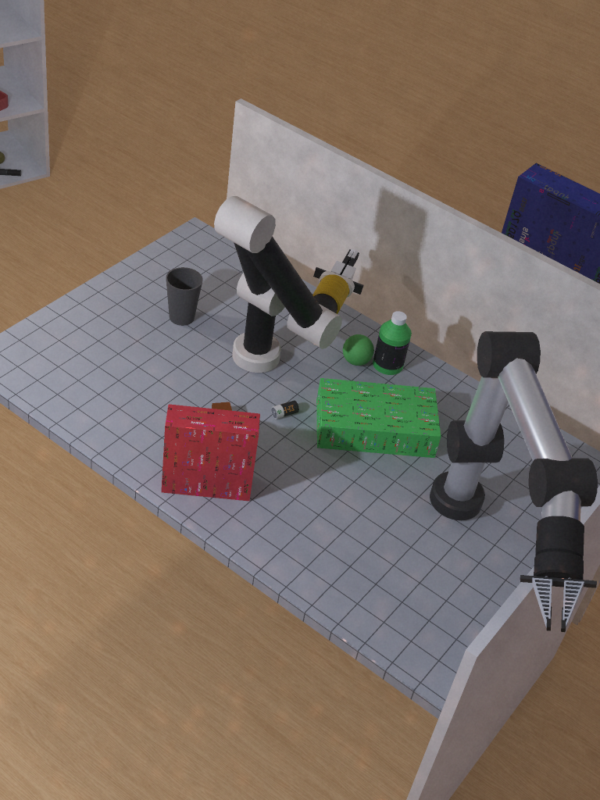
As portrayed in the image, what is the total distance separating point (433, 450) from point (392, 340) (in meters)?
0.260

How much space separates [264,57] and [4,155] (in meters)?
1.338

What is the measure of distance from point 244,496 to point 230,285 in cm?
63.9

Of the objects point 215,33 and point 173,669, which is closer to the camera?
point 173,669

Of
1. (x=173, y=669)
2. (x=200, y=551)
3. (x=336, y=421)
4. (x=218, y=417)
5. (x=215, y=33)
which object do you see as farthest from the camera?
(x=215, y=33)

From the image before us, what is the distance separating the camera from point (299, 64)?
4.747 meters

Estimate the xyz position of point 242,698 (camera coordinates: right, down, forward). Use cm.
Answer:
(-13.0, 67.6, 257.8)

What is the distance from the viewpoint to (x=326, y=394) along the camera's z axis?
2264 millimetres

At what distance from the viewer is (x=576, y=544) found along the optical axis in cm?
172.2

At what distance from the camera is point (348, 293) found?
2.434 meters

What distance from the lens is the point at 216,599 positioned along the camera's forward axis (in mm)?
2763

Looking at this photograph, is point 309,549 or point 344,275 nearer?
point 309,549

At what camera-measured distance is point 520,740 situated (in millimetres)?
2588

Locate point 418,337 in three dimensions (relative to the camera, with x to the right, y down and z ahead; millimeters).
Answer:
(279, -146, 2677)

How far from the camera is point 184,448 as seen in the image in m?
2.026

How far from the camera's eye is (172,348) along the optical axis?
239.7 centimetres

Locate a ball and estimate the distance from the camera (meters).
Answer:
(358,350), 2.383 meters

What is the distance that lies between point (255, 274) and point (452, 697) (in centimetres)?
87.0
